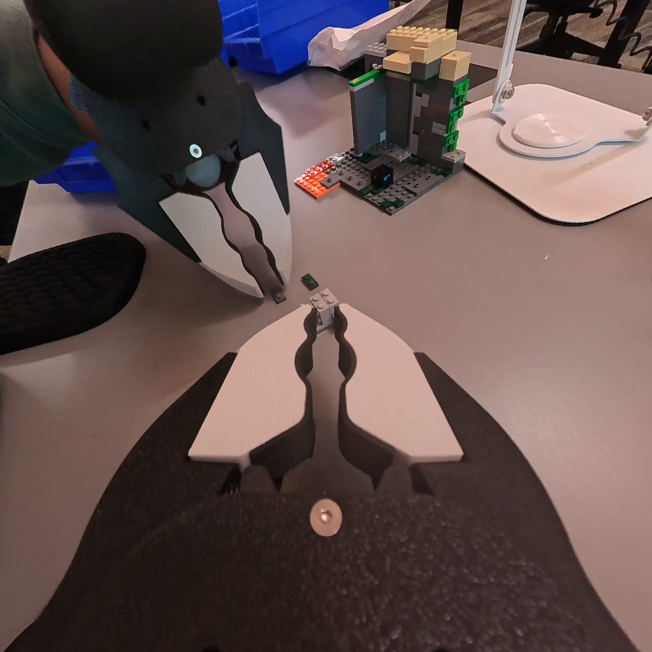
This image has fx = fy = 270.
real distance point (621, 1) to point (553, 369) ... 3.340 meters
point (553, 369) range from camera ... 0.162 meters
point (145, 25) camera range ... 0.068 meters
